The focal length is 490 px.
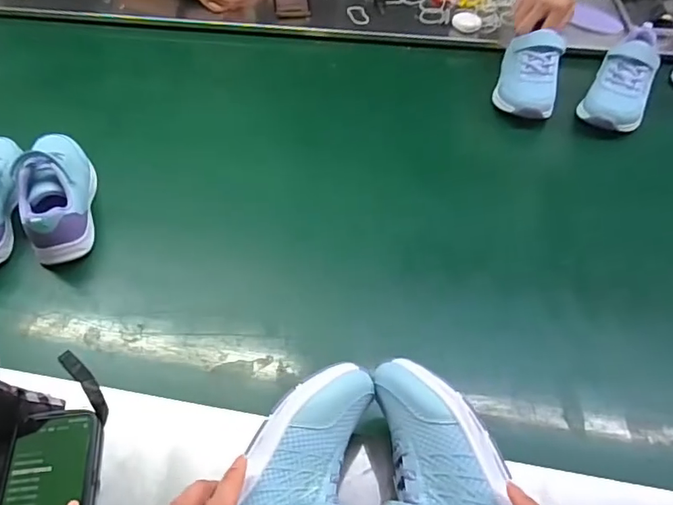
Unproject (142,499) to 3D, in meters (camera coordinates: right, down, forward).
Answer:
(-0.172, 0.219, 0.416)

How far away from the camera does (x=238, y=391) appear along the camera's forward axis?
19.93 inches

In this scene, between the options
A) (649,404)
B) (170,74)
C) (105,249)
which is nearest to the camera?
(649,404)

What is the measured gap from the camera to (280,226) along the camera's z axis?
67.1 centimetres

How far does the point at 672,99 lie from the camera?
88.2 cm

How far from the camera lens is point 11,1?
1004mm

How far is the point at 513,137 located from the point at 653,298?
0.32 metres

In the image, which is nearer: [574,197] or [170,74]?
[574,197]

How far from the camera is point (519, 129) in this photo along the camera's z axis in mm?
847

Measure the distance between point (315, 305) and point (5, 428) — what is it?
13.08 inches

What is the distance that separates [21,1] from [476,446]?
122.2cm

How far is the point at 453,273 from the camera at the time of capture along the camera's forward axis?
2.084 ft

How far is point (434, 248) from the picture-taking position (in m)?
0.67

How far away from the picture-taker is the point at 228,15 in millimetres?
994

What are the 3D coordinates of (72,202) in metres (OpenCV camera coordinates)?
(-0.330, -0.063, 0.583)

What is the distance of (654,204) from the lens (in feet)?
2.36

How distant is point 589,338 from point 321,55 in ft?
2.20

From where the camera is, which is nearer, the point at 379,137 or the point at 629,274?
the point at 629,274

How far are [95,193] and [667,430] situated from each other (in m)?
0.72

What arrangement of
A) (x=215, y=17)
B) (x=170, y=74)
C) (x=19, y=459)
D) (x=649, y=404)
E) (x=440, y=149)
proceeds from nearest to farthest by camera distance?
1. (x=19, y=459)
2. (x=649, y=404)
3. (x=440, y=149)
4. (x=170, y=74)
5. (x=215, y=17)

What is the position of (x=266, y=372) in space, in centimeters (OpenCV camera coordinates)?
(-7.6, 12.8, 52.1)

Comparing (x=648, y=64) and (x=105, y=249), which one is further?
(x=648, y=64)

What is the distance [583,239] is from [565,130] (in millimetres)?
242
